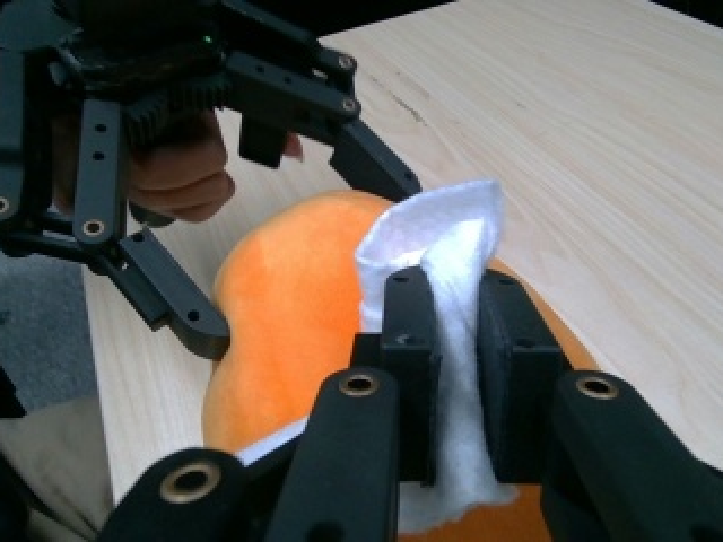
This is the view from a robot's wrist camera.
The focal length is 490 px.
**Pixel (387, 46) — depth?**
0.493 metres

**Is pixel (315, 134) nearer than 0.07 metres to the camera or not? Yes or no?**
no

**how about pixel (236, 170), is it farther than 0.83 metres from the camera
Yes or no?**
no

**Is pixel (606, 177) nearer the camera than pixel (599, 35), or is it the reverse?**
pixel (606, 177)

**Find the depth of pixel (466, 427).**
0.080 metres

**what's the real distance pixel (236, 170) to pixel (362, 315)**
0.297 metres

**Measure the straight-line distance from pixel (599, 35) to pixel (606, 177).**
0.235 metres

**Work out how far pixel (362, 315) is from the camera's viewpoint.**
0.103 metres

